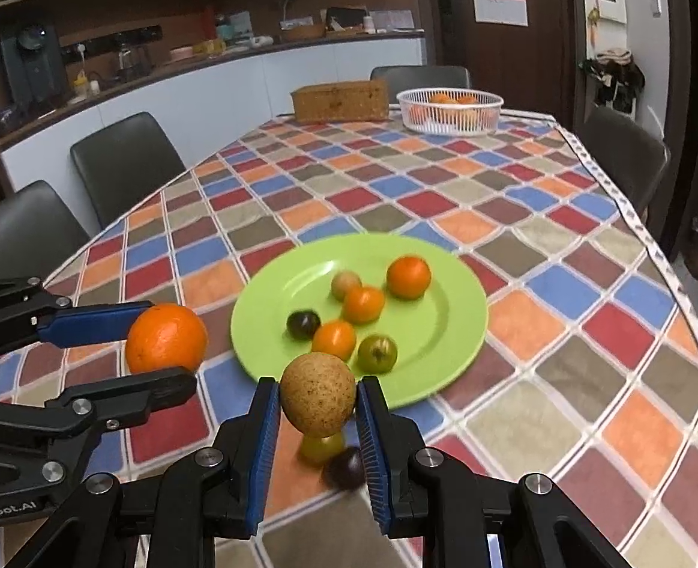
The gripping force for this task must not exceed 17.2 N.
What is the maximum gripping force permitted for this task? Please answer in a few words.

17.2 N

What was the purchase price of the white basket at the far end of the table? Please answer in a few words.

The photo cannot show that.

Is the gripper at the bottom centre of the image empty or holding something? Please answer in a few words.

Holding a round brown object.

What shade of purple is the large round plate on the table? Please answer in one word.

Green

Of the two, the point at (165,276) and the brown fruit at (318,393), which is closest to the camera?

brown fruit at (318,393)

